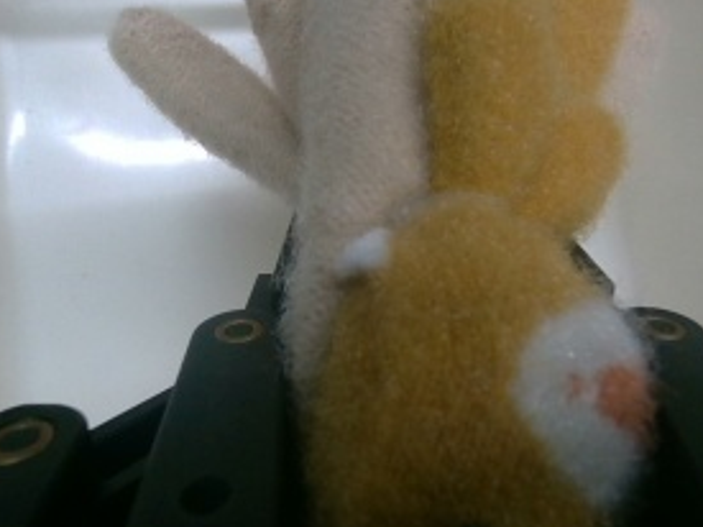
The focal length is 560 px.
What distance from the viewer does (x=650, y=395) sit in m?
0.064

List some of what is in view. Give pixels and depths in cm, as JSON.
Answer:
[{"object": "cream limbs", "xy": [208, 93], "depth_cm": 10.2}, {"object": "soft toy", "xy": [451, 374], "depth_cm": 6.0}]

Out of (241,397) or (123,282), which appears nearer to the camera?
(241,397)

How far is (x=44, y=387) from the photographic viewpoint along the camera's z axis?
163mm

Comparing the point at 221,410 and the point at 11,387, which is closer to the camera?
the point at 221,410

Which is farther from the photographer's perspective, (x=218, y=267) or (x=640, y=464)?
(x=218, y=267)

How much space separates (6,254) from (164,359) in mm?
54

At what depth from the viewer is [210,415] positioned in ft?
0.217

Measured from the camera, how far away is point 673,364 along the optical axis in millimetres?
72

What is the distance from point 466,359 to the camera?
6.1 cm

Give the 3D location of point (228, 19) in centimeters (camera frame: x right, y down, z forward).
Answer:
(-4.1, -8.1, 18.5)

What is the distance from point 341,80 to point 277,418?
0.150ft

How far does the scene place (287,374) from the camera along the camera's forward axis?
0.074m

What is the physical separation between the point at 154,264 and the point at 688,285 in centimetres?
17.7

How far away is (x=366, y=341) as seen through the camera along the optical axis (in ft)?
0.216

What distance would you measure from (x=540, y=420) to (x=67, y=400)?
0.148m

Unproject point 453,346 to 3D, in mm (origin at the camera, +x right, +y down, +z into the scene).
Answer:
(11, 9, 61)

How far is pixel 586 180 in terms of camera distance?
0.266 feet
